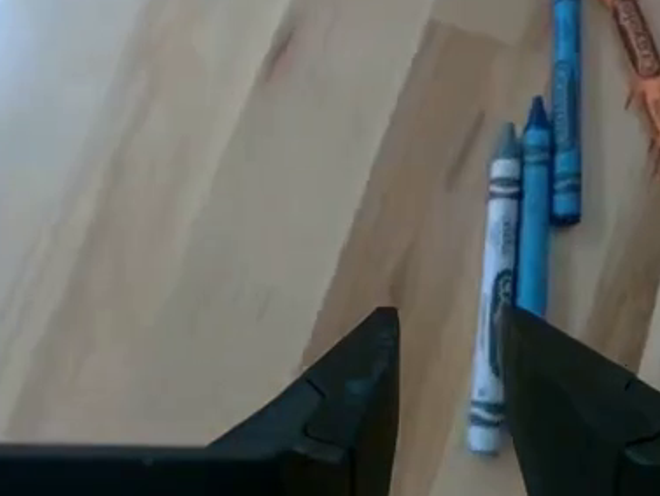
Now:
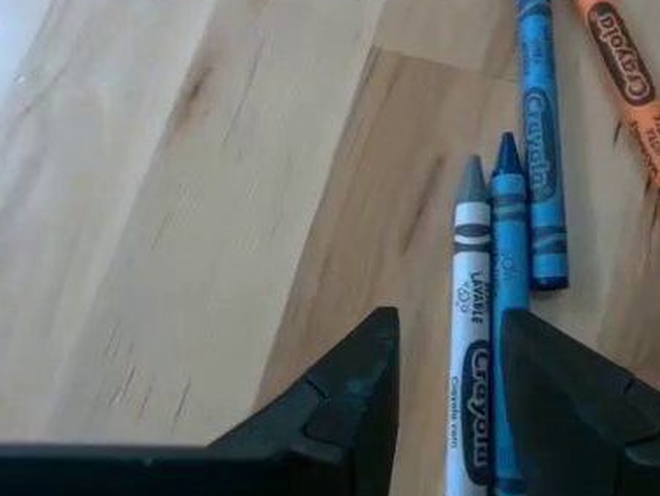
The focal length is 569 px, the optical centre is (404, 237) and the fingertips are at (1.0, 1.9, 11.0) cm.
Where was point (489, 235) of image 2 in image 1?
[518, 185]
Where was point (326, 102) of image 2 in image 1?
[389, 65]
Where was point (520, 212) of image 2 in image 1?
[545, 160]
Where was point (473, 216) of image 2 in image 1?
[505, 170]
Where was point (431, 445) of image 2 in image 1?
[461, 350]
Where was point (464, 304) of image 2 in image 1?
[495, 240]
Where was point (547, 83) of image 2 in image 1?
[573, 56]
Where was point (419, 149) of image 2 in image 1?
[465, 106]
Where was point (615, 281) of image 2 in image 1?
[619, 220]
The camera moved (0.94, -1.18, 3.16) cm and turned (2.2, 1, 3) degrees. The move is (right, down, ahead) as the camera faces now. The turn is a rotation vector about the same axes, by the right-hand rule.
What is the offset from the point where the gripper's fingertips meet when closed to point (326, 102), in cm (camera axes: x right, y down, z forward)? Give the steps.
Match in image 1: (389, 65)
Lens distortion: small
Corrected for the turn = (389, 65) rotated by (-2.2, -1, -3) degrees = (371, 90)
Disparity in x = 371 - 326 = 45 px
Pixels from centre = 371 - 404 = -33 px
Depth = (focal length * move right - pixels from centre * move ahead) / disparity = (569 * 0.94 - (-33) * 3.16) / 45 = (534.86 - (-104.28)) / 45 = 639.14 / 45 = 14.2 cm
Right of the camera = (x - centre x) * depth / focal length = (326 - 404) * 14.2 / 569 = -1.9 cm
Down from the camera = (y - centre y) * depth / focal length = (102 - 237) * 14.2 / 569 = -3.4 cm
Offset = (right, down, depth) - fingertips = (-1.9, -3.4, 14.2) - (1.0, 1.9, 11.0) = (-2.9, -5.3, 3.2) cm
Is that point where the fingertips would close? no
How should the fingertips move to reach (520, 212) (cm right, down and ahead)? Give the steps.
Match in image 1: (545, 160)
Lens distortion: small
Corrected for the turn = (545, 160) rotated by (-2.2, -1, -3) degrees = (530, 175)
Disparity in y = 175 - 212 = -37 px
Pixels from centre = 175 - 237 = -62 px
Depth = (focal length * move down - pixels from centre * move ahead) / disparity = (569 * (-1.18) - (-62) * 3.16) / (-37) = (-671.42 - (-195.92)) / (-37) = -475.5 / (-37) = 12.9 cm
Right of the camera = (x - centre x) * depth / focal length = (520 - 404) * 12.9 / 569 = 2.6 cm
Down from the camera = (y - centre y) * depth / focal length = (212 - 237) * 12.9 / 569 = -0.6 cm
Offset = (right, down, depth) - fingertips = (2.6, -0.6, 12.9) - (1.0, 1.9, 11.0) = (1.6, -2.5, 1.9) cm
Is that point where the fingertips would close? no
